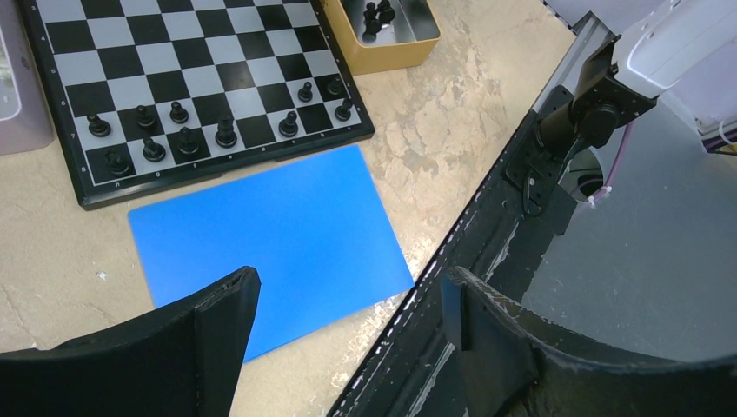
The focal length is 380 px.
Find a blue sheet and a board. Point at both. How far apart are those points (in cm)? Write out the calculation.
Blue sheet: pixel (293, 221), depth ≈ 36.3 cm
Board: pixel (223, 56), depth ≈ 37.6 cm
Offset across the image ≈ 18.3 cm
Depth offset = 37.6 − 36.3 = 1.3 cm
Distance = √(offset across the image² + depth offset²) = √(18.3² + 1.3²) = 18.3 cm
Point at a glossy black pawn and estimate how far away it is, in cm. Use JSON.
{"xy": [98, 125], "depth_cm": 31.0}
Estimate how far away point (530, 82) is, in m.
0.546
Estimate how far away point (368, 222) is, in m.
0.384
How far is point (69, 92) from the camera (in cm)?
32.0
